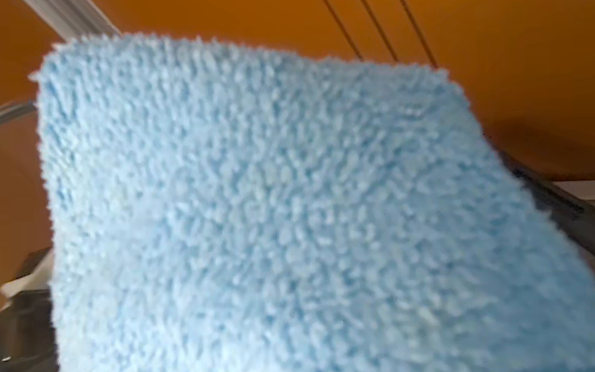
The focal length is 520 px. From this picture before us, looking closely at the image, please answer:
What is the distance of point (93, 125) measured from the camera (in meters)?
0.083

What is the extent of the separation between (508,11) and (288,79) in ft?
1.370

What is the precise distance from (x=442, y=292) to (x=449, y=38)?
1.518 ft

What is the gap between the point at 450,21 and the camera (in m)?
0.476

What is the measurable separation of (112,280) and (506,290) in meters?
0.057

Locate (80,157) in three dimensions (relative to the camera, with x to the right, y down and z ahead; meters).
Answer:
(-0.034, -0.004, 0.083)

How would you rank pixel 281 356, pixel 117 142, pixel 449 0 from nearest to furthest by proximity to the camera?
1. pixel 281 356
2. pixel 117 142
3. pixel 449 0

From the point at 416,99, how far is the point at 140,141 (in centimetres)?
4.2

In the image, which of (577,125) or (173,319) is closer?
(173,319)

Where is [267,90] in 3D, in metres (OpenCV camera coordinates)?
(-0.004, -0.012, 0.078)

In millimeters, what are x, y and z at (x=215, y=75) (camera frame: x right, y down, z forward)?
(-12, -15, 80)

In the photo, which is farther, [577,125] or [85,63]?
[577,125]

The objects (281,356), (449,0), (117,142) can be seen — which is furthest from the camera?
(449,0)

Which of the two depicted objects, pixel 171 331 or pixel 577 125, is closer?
pixel 171 331

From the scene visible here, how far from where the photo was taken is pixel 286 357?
0.061 m

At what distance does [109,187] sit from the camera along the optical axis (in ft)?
0.266

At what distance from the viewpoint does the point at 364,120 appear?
0.076m

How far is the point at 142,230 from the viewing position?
0.077 meters

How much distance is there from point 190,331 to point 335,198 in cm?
2.6

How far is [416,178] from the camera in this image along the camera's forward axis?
7.1cm

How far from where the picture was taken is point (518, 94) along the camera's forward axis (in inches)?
19.56

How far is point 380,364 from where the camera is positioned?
0.057 metres
